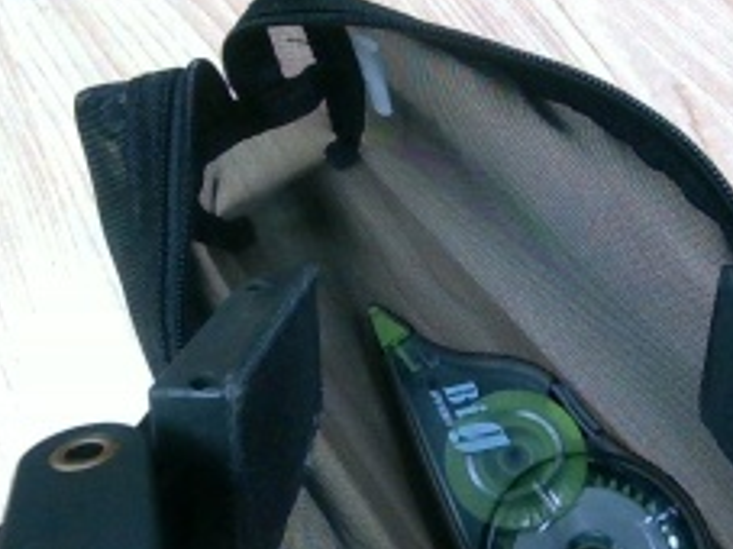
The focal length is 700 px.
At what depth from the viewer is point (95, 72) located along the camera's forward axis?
25.0 cm

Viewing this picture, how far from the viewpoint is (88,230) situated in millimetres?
216

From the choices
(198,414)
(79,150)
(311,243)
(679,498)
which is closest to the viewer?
(198,414)

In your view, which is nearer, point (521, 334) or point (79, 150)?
point (521, 334)

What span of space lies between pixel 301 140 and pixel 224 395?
156 mm

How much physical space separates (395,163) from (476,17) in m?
0.069

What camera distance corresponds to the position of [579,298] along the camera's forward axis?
6.97 inches

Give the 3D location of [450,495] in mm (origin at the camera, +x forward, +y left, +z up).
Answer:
(142, -17, -45)

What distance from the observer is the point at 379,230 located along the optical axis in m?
0.199

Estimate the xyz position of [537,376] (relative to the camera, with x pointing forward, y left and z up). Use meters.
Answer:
(0.158, -0.039, -0.023)

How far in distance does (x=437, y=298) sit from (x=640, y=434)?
0.062 m

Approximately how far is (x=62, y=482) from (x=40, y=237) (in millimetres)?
169

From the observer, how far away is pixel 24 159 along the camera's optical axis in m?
0.234

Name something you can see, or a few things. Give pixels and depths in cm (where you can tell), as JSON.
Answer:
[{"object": "open pouch", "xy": [150, 172]}, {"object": "tape roller", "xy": [537, 495], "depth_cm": 13.7}]

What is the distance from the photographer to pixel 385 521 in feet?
0.516

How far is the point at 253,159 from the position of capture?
0.712 feet

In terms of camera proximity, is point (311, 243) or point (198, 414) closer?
point (198, 414)

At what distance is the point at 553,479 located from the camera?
13.9cm
